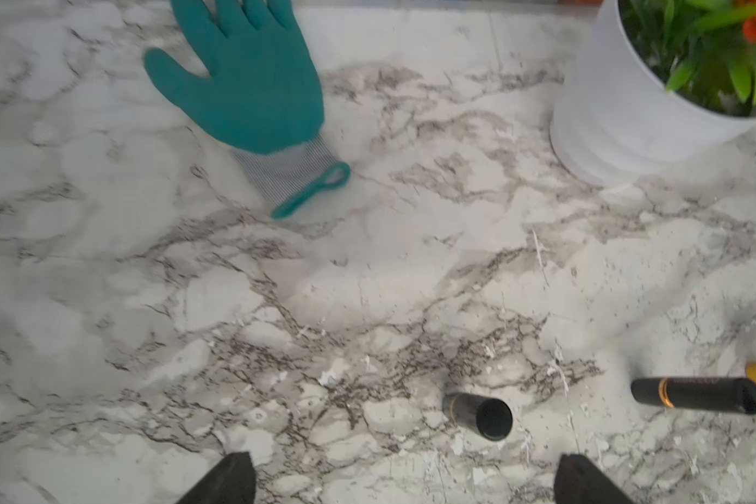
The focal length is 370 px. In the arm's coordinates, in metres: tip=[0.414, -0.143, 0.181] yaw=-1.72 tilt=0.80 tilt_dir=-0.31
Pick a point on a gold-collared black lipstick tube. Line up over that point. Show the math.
Gold-collared black lipstick tube: at (706, 394)
Spot straight below the gripper: (364, 419)
Gap right in the picture ≈ 0.203 m
Gap up in the picture ≈ 0.014 m
Picture right, in the arm's axes = (cos(yaw), sin(yaw)) = (cos(-1.72), sin(-1.72)) = (-0.149, -0.989)
Picture up, in the arm's axes = (-sin(yaw), cos(yaw)) = (0.989, -0.149)
Move = gap right × picture right + gap up × picture up = 0.203 × (-0.149, -0.989) + 0.014 × (0.989, -0.149) = (-0.016, -0.203) m
Goal = tip + move = (0.414, -0.143) + (-0.016, -0.203) = (0.398, -0.346) m
Distance to move = √((-0.016)² + (-0.203)²) = 0.204 m
Lined up before moving (within 0.02 m)? 0.204 ≥ 0.02, so no
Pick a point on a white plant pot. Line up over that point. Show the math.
White plant pot: at (623, 129)
Spot straight below the gripper: (364, 419)
Gap right in the picture ≈ 0.160 m
Gap up in the picture ≈ 0.171 m
Picture right, in the arm's axes = (cos(yaw), sin(yaw)) = (cos(-1.72), sin(-1.72)) = (-0.149, -0.989)
Picture up, in the arm's axes = (-sin(yaw), cos(yaw)) = (0.989, -0.149)
Move = gap right × picture right + gap up × picture up = 0.160 × (-0.149, -0.989) + 0.171 × (0.989, -0.149) = (0.145, -0.184) m
Goal = tip + move = (0.414, -0.143) + (0.145, -0.184) = (0.559, -0.327) m
Distance to move = √(0.145² + (-0.184)²) = 0.234 m
Lined up before moving (within 0.02 m)? 0.234 ≥ 0.02, so no
